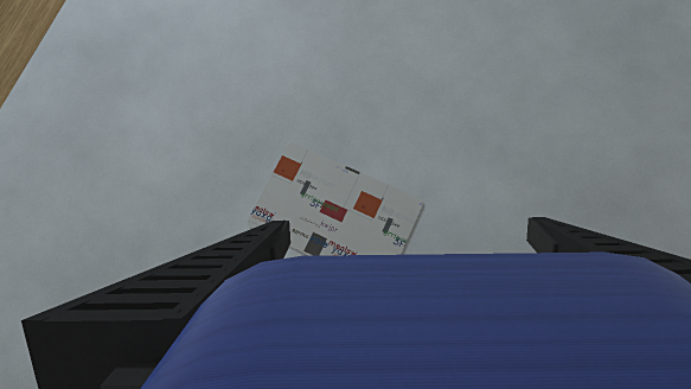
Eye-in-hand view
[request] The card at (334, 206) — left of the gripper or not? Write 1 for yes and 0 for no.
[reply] 1
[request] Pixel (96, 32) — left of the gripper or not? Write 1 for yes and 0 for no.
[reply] 1
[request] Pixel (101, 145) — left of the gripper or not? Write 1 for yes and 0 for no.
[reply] 1
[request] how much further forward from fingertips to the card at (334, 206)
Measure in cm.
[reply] 9.2cm
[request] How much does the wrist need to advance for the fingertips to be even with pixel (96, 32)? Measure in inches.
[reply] 6.3in
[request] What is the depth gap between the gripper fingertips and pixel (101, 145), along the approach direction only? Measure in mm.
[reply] 121mm
